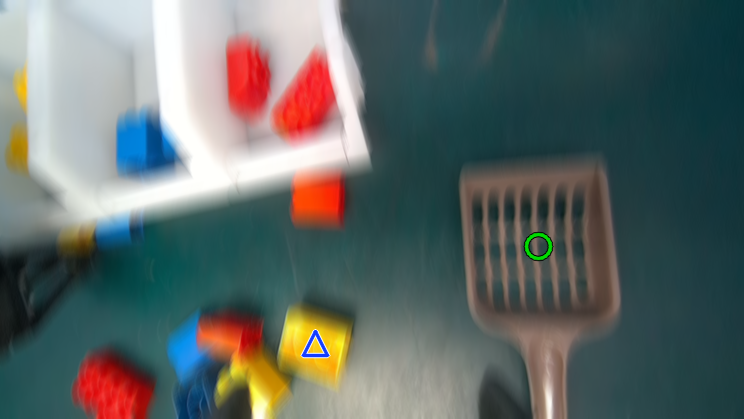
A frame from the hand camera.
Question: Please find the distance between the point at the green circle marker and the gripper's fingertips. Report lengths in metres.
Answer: 0.187 meters

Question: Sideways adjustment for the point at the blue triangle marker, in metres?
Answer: 0.029 meters left

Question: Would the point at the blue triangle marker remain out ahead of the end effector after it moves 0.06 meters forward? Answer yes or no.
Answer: Yes

